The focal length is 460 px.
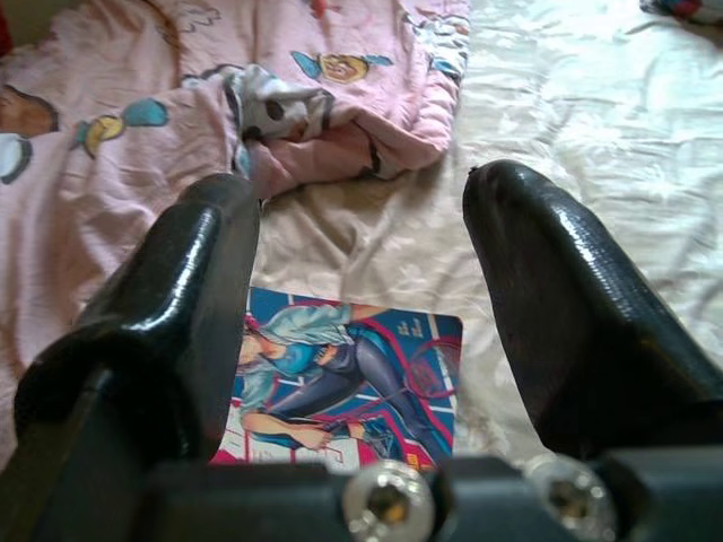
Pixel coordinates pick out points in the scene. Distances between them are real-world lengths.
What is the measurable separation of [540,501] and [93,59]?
74.9 centimetres

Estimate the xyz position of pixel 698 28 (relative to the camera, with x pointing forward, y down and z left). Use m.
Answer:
(0.761, -0.411, -0.589)

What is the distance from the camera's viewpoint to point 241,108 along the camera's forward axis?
1.402 ft

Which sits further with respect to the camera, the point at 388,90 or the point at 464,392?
the point at 388,90

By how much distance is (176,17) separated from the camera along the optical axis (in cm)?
66.8

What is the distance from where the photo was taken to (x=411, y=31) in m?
0.70

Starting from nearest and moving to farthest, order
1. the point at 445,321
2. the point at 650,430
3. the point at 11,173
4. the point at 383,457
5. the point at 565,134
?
1. the point at 650,430
2. the point at 383,457
3. the point at 445,321
4. the point at 11,173
5. the point at 565,134

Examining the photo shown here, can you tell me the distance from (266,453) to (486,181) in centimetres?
26.7

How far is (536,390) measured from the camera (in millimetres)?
74

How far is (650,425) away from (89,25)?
86.1cm

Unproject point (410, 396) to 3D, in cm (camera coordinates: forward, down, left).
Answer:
(32.2, 9.3, -3.9)

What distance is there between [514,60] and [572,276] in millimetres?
745

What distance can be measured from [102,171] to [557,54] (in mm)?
686

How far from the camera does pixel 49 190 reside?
393 millimetres

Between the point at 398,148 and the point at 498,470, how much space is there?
44.3cm

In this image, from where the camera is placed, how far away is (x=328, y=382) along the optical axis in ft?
1.08

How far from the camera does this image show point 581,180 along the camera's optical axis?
0.51 metres

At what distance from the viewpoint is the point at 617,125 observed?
1.920ft

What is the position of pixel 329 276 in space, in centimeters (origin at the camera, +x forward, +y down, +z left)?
(40.8, 0.8, 2.5)

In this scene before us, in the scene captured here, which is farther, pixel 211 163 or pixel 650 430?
pixel 211 163

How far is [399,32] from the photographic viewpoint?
70.8 centimetres

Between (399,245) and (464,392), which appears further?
(399,245)

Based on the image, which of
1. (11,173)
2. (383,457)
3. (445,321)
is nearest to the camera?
(383,457)
